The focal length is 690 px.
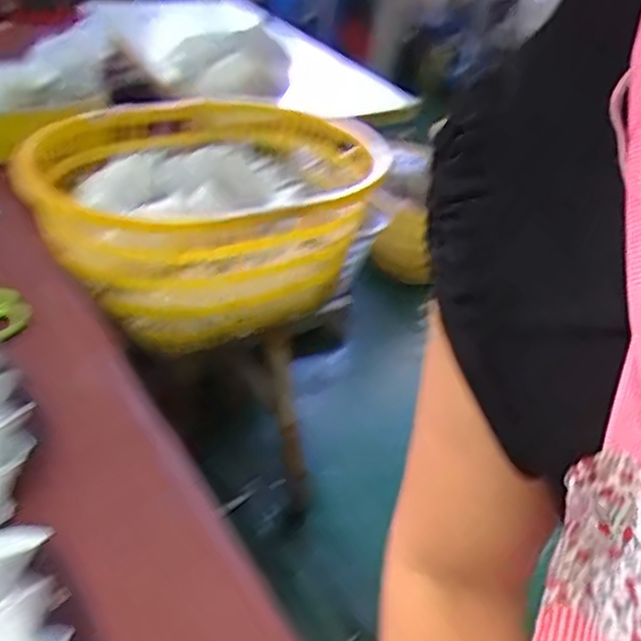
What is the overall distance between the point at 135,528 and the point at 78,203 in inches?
24.52

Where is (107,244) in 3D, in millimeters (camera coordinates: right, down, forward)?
(-310, -111, 1006)

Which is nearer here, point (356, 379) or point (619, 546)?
point (619, 546)

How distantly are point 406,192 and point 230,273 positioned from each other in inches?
41.88

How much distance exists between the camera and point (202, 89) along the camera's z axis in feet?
4.525

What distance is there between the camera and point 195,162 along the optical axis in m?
1.240

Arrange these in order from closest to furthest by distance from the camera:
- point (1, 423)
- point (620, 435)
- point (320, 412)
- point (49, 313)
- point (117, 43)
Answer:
1. point (620, 435)
2. point (1, 423)
3. point (49, 313)
4. point (117, 43)
5. point (320, 412)

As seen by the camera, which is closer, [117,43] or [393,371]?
[117,43]

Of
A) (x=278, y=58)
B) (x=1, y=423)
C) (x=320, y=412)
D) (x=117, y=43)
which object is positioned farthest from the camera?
(x=320, y=412)

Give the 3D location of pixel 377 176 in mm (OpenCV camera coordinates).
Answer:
(93, -237, 1136)

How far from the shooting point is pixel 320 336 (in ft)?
6.016

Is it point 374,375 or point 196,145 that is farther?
point 374,375

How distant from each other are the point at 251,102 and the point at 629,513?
4.466ft

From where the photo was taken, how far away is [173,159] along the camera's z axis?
4.062 ft

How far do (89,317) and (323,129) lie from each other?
1.981 ft

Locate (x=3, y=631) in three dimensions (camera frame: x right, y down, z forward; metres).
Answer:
(-0.226, 0.222, 0.490)

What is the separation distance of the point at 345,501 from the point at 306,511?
3.62 inches

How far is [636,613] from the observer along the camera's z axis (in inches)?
8.03

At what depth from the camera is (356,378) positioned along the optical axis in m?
1.877

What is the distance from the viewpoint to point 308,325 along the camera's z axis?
1.795 m

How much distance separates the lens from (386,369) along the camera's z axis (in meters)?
1.942

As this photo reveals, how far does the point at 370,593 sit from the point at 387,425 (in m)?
0.587

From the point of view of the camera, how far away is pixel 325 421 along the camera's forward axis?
1.774m
